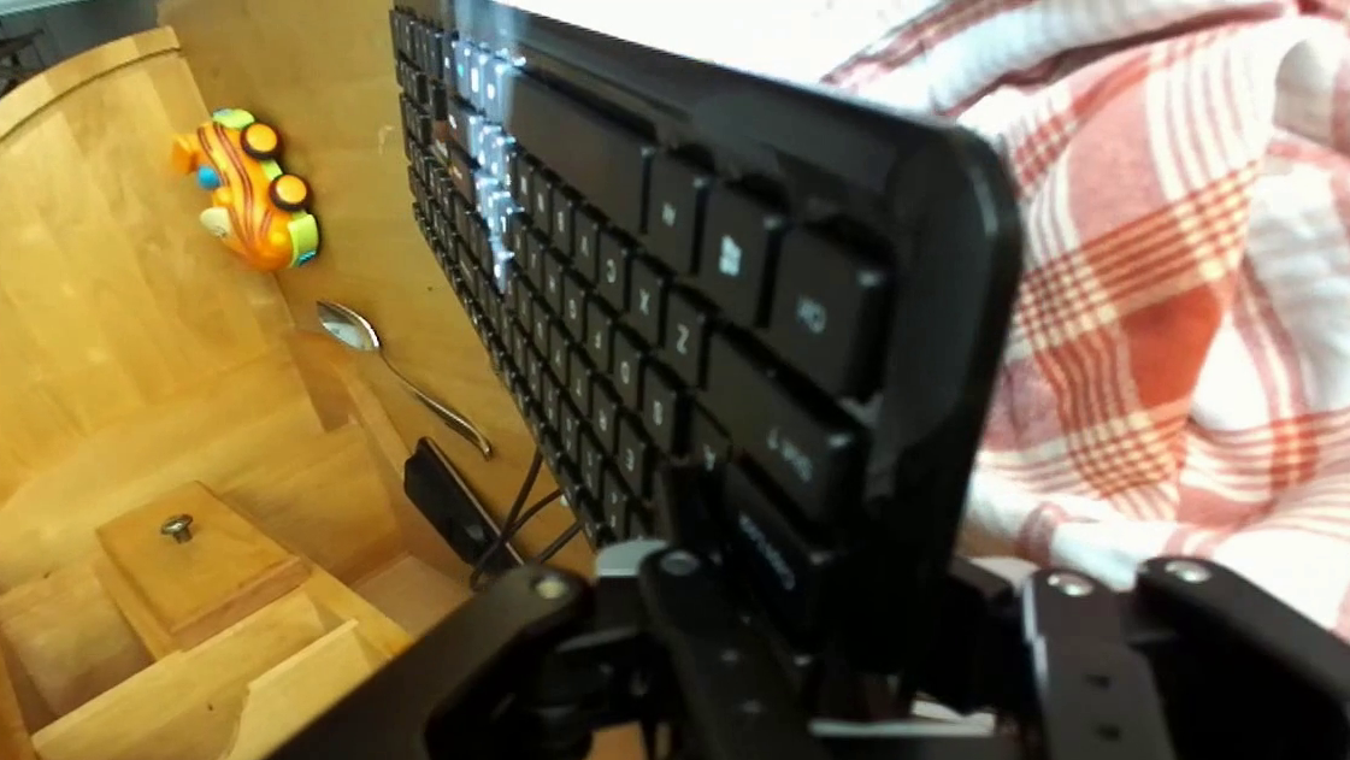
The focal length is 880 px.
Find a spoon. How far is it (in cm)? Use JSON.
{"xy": [351, 327], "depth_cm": 70.6}
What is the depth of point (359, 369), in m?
0.763
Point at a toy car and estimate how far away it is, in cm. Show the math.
Location: (255, 192)
Opposite edges: (203, 223), (286, 172)
Apparent size = √((286 - 203)² + (223 - 172)²) = 97 px
Real size ≈ 7.5 cm
Depth = focal length · real size / apparent size = 880 · 7.5 / 97 = 68.0 cm
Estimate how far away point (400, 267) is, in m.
0.617
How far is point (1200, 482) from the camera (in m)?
0.203
